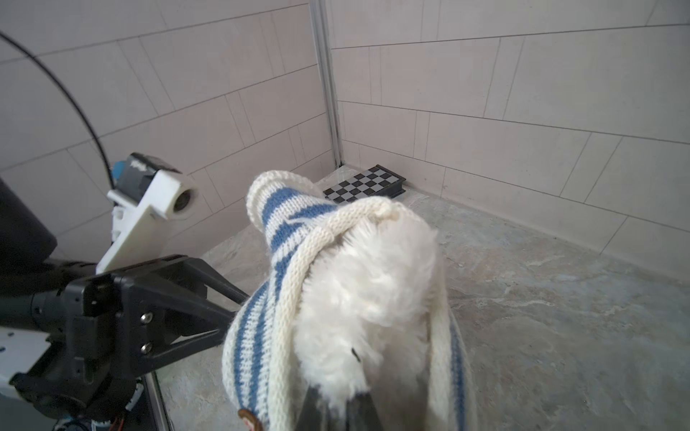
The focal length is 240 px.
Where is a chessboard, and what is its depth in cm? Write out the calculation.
Pixel: (377, 181)
Endpoints: (331, 186), (405, 178)
Apparent span = sqrt((405 - 331)^2 + (186 - 178)^2) = 74 px
Physical span ≈ 21.1 cm
Distance = focal length * physical span / apparent span = 240 * 21.1 / 74 = 68.4 cm
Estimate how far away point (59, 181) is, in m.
0.483
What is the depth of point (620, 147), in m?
0.395
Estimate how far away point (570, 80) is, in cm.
39.9
